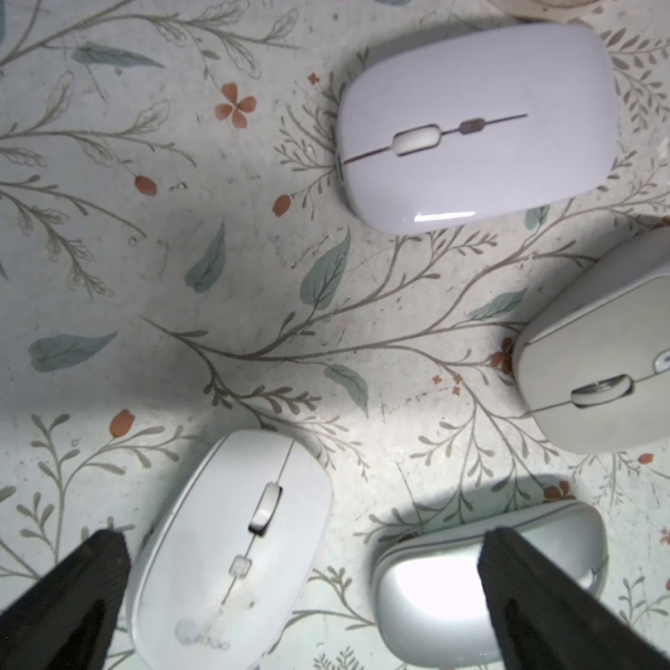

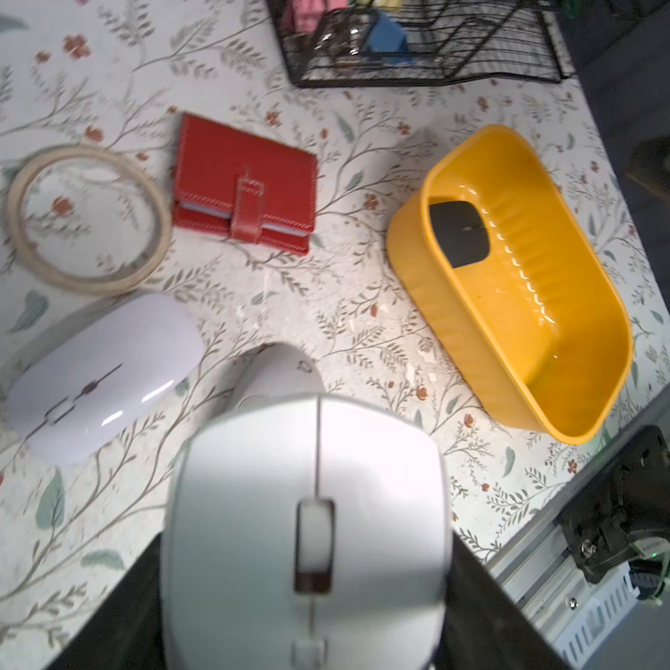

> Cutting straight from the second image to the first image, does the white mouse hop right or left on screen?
Right
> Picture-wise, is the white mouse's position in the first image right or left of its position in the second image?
Right
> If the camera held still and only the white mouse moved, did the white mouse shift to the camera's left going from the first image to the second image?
Yes
